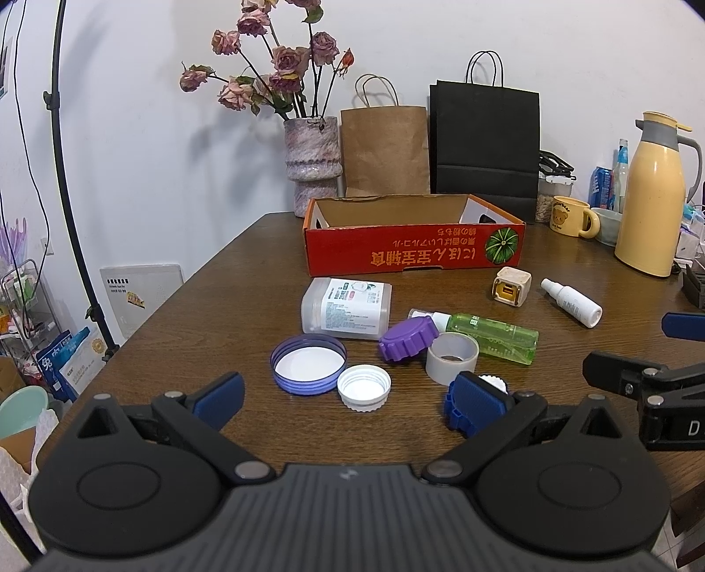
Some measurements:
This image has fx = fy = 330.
Q: If the box drawn around the blue-rimmed lid is expanded until it covers the beige cube at <511, 286> too, which vertical edge of the box stays where it was, the left or right one? Answer in JSON.
A: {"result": "left"}
Q: To approach the green bottle at <491, 337>, should a gripper at the image's centre head right or left in the picture? Answer in JSON.
A: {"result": "right"}
Q: If a laser pointer held at the mug put its dot on the purple cap at <409, 340>, in which direction across the image was it shining, right or left? Answer in JSON.
A: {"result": "left"}
Q: A gripper sweeps horizontally across the image from the left edge to the right edge. Which does it pass first, the mug or the white cap at <365, 387>? Answer in JSON.
A: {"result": "the white cap"}
Q: Which of the mug or the white cap at <365, 387> could the wrist camera touch with a longer straight move? Answer in JSON.
A: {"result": "the mug"}
